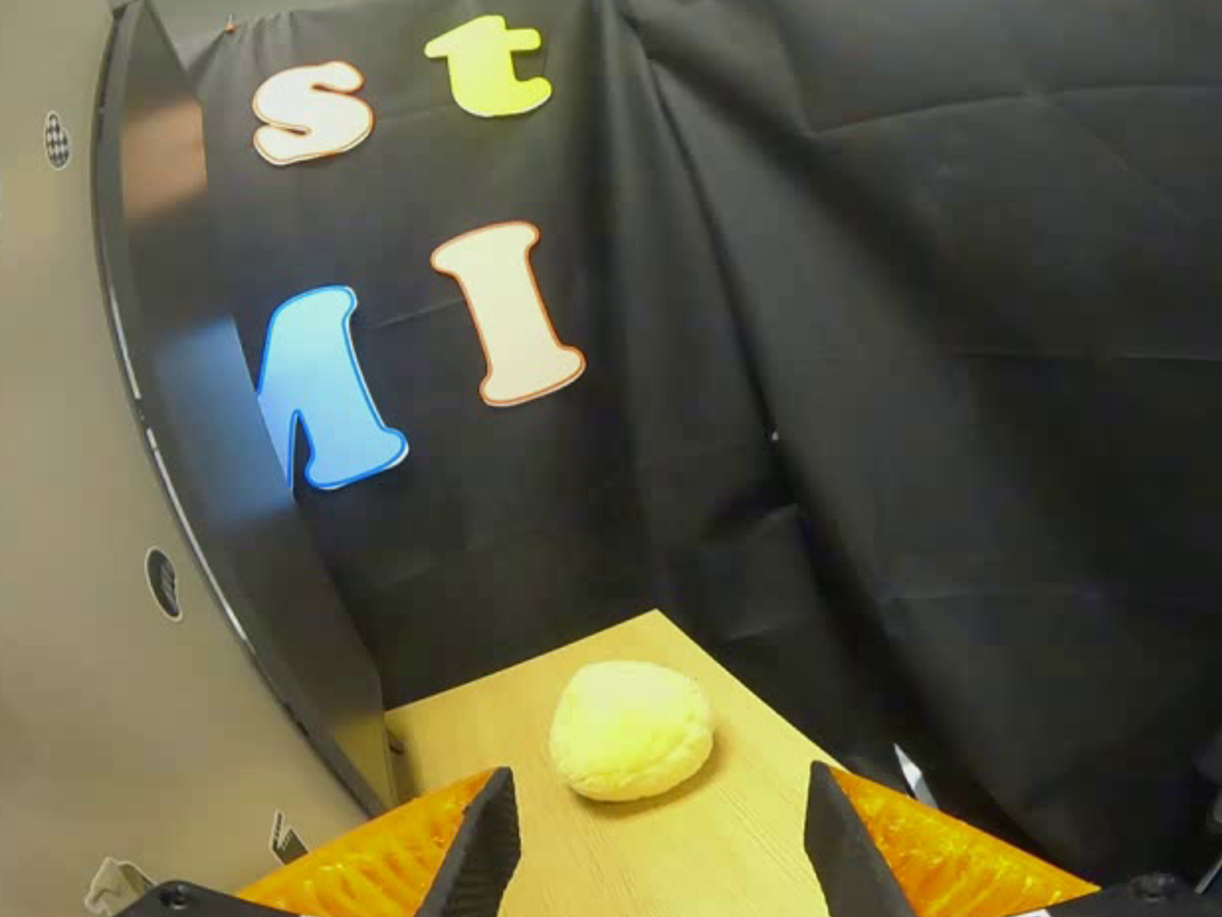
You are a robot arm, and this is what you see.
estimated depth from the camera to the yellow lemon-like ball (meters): 0.555
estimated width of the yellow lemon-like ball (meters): 0.156
